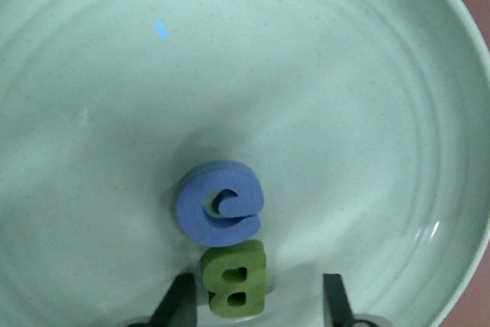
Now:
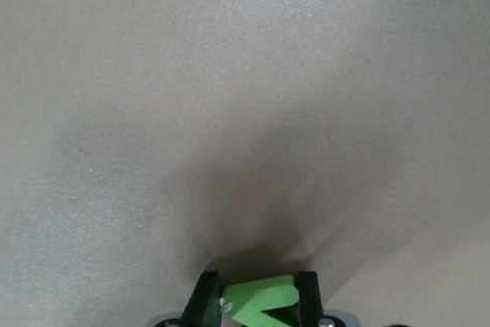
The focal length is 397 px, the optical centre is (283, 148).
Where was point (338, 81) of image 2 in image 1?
out of view
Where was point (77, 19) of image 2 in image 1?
out of view
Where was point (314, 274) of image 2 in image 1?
on the gripper
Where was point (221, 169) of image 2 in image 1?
out of view
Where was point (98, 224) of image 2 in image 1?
out of view
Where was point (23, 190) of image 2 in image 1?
out of view
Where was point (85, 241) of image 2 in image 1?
out of view
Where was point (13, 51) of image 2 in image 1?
out of view
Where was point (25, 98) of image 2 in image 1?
out of view
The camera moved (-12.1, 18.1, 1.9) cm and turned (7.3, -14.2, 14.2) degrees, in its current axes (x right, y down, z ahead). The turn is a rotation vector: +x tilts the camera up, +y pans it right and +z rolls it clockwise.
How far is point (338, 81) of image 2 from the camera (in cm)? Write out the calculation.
Match in image 1: out of view, so can't triangulate
Estimated depth ≈ 14.5 cm
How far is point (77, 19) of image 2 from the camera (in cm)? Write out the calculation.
Match in image 1: out of view, so can't triangulate
Estimated depth ≈ 13.6 cm
